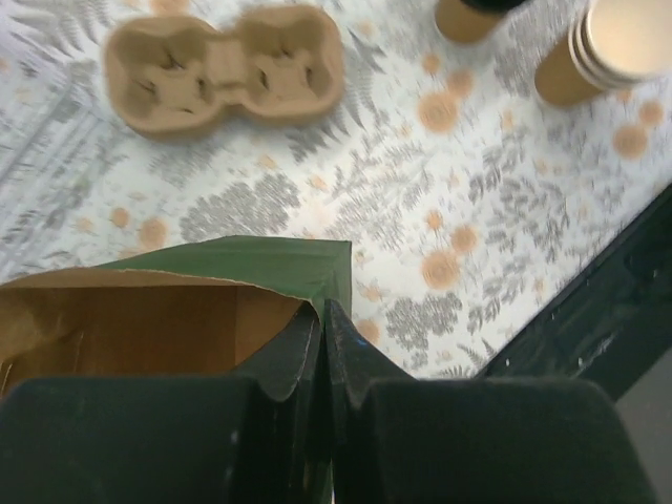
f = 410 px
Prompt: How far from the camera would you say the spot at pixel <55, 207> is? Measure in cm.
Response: roughly 43.1 cm

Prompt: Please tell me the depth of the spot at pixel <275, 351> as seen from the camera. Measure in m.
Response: roughly 0.092 m

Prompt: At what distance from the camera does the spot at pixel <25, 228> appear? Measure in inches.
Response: roughly 16.9 in

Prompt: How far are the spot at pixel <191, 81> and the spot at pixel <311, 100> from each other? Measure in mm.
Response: roughly 121 mm

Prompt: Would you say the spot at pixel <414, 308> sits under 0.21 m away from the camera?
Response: nope

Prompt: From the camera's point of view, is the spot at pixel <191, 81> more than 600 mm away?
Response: nope

